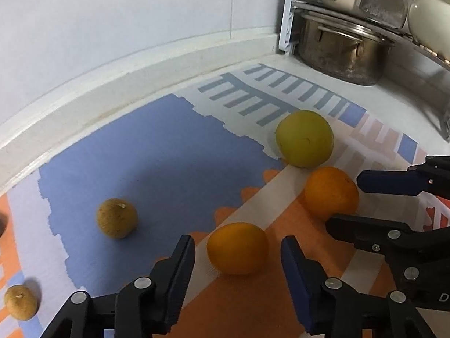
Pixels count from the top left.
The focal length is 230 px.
How wide does the hand have to open to take the smooth oval orange seen at [237, 248]?
0.034 metres or so.
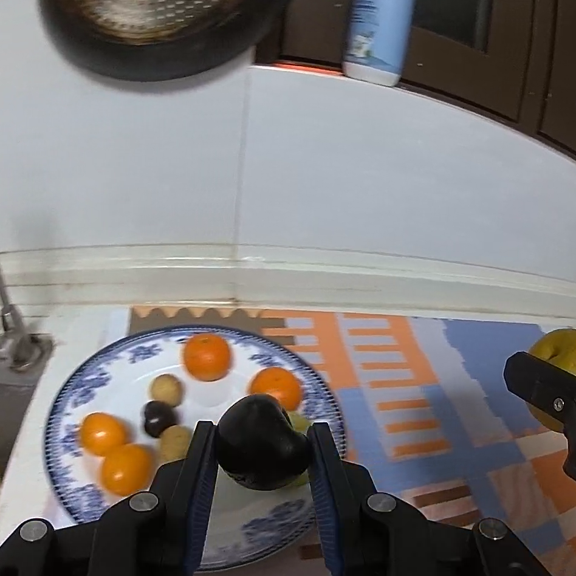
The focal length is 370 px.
How wide does the hand have to open to take the dark fruit seen at [260, 450]?
0.025 metres or so.
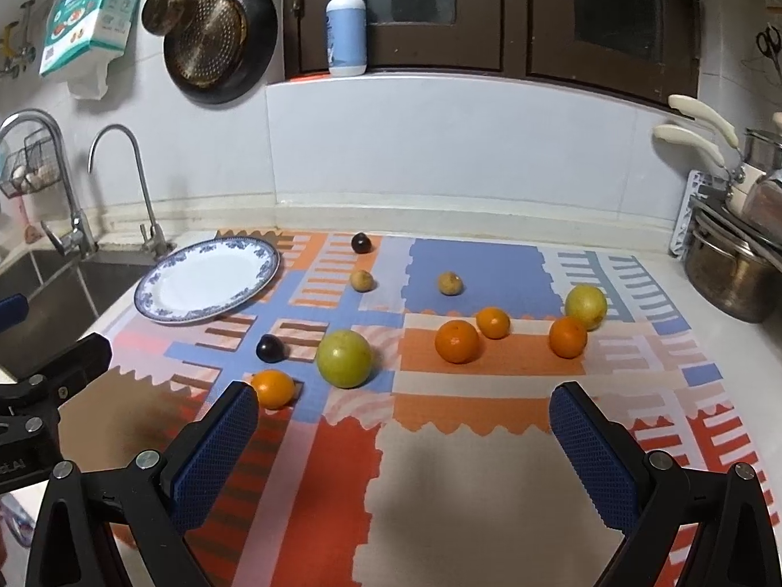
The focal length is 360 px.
How wide does the hand have to open to take the orange seen at [457, 338]?
0.040 metres or so.
